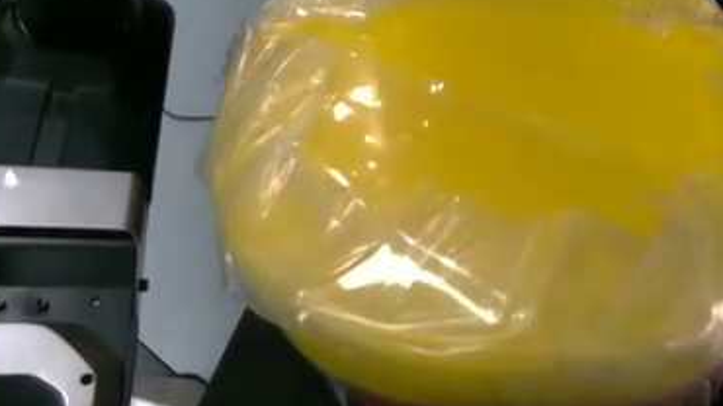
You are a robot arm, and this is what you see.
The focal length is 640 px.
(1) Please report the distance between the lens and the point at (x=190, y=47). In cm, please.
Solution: 155.3 cm
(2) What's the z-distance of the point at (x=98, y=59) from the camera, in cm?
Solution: 53.8 cm
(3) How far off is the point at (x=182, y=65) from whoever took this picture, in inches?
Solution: 60.1 in
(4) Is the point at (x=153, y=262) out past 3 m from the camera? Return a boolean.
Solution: false
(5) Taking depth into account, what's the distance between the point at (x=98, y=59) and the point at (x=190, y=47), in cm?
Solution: 106.5 cm
